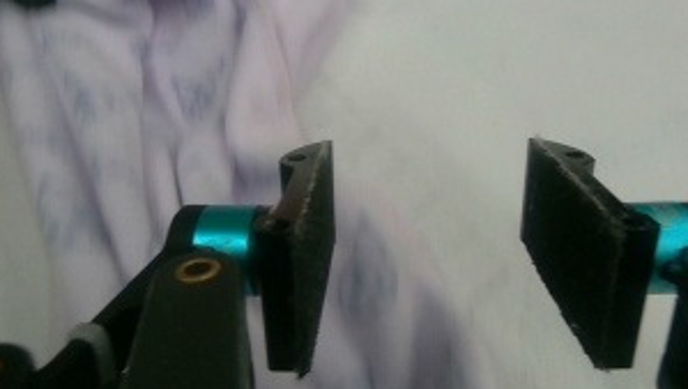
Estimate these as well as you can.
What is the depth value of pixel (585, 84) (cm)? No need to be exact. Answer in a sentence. The z-distance from the camera to pixel (585, 84) is 22 cm.
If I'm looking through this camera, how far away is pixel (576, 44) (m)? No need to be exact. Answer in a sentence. From the lens, pixel (576, 44) is about 0.23 m away.
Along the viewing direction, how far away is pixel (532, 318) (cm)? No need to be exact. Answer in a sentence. In camera coordinates, pixel (532, 318) has a depth of 17 cm.
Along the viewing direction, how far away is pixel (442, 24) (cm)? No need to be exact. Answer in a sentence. The distance from the camera to pixel (442, 24) is 24 cm.
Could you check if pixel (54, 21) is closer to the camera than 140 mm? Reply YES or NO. NO
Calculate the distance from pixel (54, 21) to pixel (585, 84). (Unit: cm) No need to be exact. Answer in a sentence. Measured point to point, pixel (54, 21) and pixel (585, 84) are 23 cm apart.
